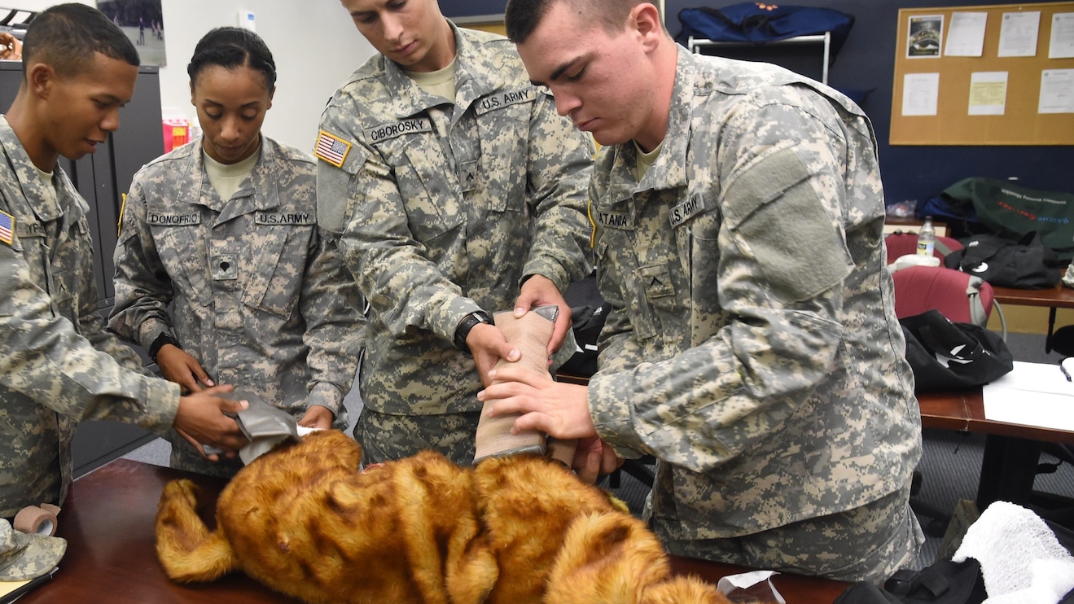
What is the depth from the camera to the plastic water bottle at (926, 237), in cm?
465.2
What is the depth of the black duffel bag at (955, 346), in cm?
271.7
